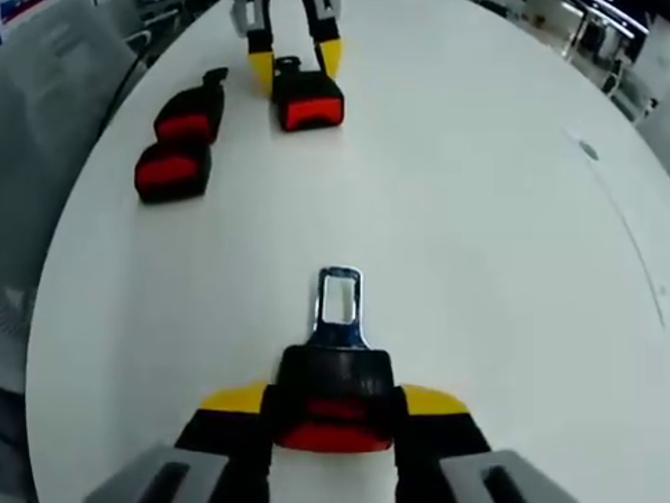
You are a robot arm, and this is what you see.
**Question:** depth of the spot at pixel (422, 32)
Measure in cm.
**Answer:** 42.4 centimetres

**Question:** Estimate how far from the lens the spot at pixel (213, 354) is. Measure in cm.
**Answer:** 13.4 centimetres

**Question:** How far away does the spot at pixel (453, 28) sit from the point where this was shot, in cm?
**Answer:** 49.3 centimetres

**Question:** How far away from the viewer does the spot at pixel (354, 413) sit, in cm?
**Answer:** 10.0 centimetres

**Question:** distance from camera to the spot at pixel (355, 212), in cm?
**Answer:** 18.5 centimetres

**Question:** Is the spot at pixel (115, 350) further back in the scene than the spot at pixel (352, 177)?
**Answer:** nope

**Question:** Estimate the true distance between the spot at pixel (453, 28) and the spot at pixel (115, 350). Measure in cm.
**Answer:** 79.7 centimetres

